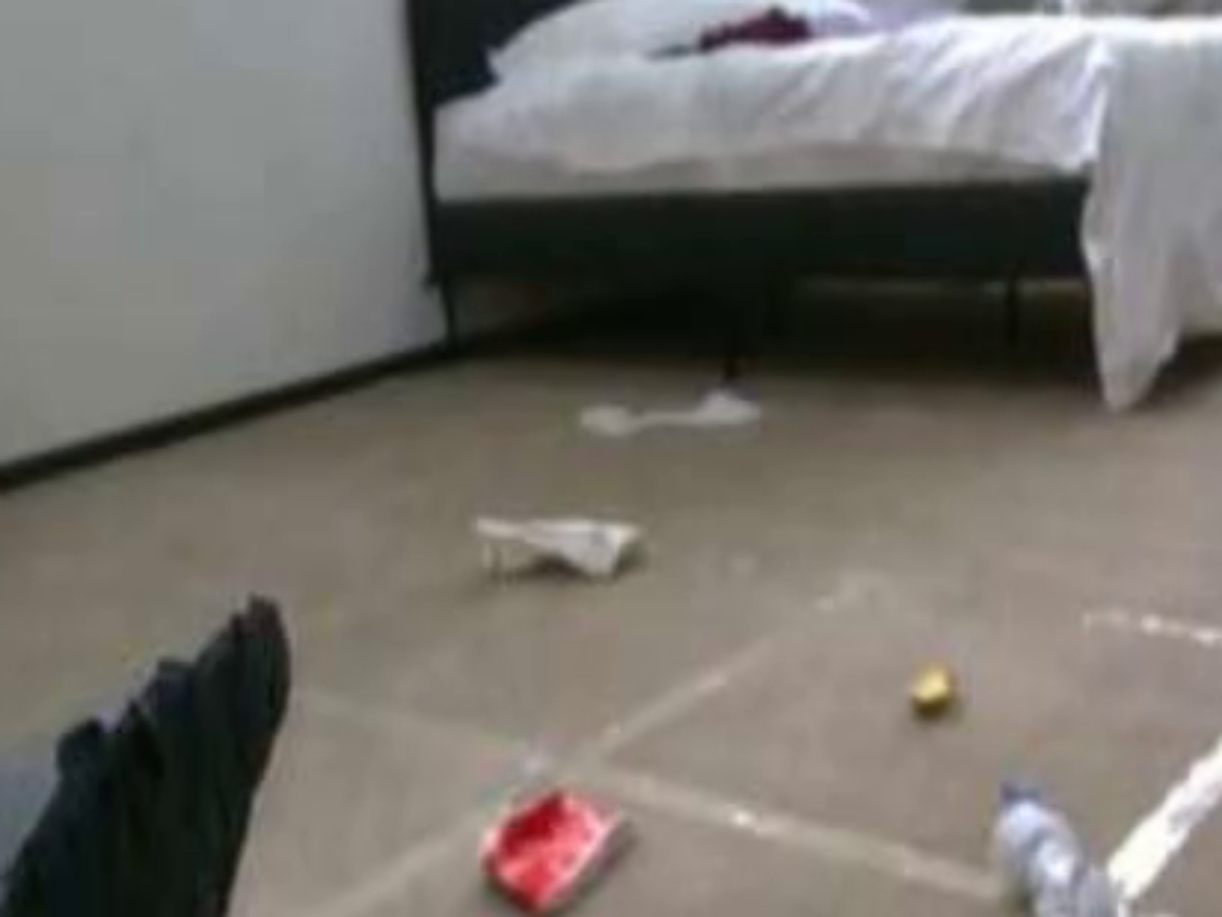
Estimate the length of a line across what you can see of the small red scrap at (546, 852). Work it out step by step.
True size ≈ 11.8 cm
Edges: (505, 894), (595, 804)
Size in pixels = √((595 − 505)² + (894 − 804)²) = 127 px
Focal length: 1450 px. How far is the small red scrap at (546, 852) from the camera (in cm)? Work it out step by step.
Depth = focal length × true size / size in pixels = 1450 × 11.8 / 127 = 134.7 cm
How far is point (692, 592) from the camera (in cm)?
200.4
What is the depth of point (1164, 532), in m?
2.04
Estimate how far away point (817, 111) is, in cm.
302.0
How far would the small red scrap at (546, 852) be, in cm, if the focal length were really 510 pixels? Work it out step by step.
Depth = focal length × true size / size in pixels = 510 × 11.8 / 127 = 47.4 cm
